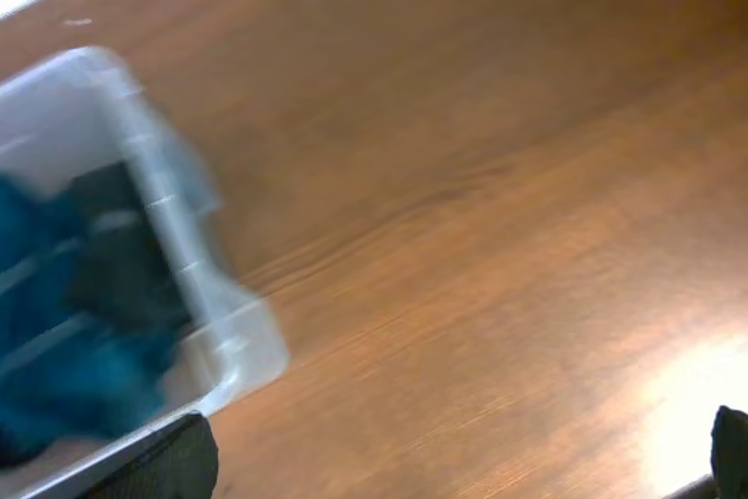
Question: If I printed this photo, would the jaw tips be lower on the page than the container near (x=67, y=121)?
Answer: Yes.

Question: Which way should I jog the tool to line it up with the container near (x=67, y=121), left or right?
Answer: Left.

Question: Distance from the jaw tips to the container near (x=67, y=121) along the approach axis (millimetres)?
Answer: 318 mm.

